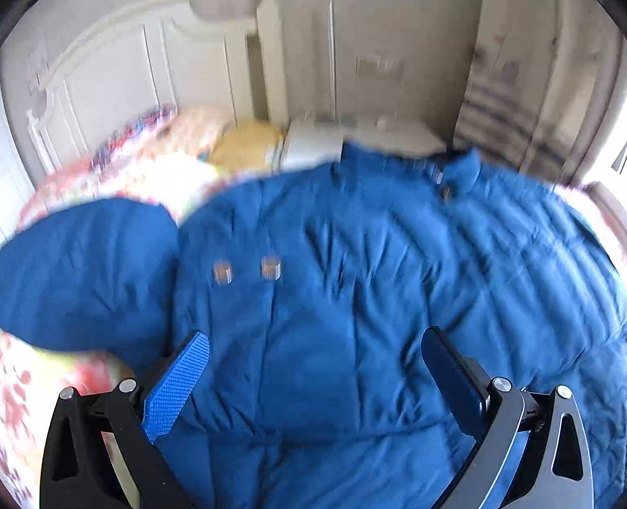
Would you say pixel (x=307, y=65) sits under 40 centimeters away from the camera? Return a boolean.
False

In three-dimensional space, how far apart are pixel (x=444, y=117) and pixel (x=307, y=65)? Measure in cm.
About 58.1 centimeters.

Please report the distance between the lens and pixel (x=260, y=455). Measure in cm.
About 10.5 centimeters.

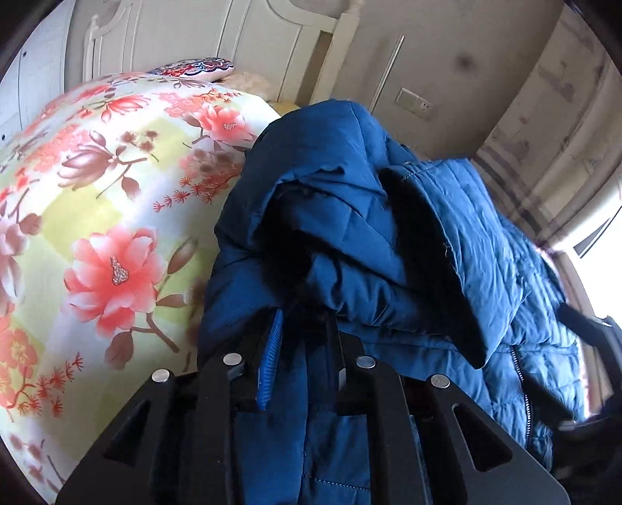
Would you say pixel (x=287, y=324) sits under 5.5 centimeters away from the camera? Return a boolean.
False

In three-dimensional space, how far apart are pixel (x=127, y=186) and pixel (x=228, y=334)? Measure in cm.
About 14.3 centimeters.

Please report the distance between the lens and pixel (x=228, y=334). Measure in cm.
About 10.1 centimeters.

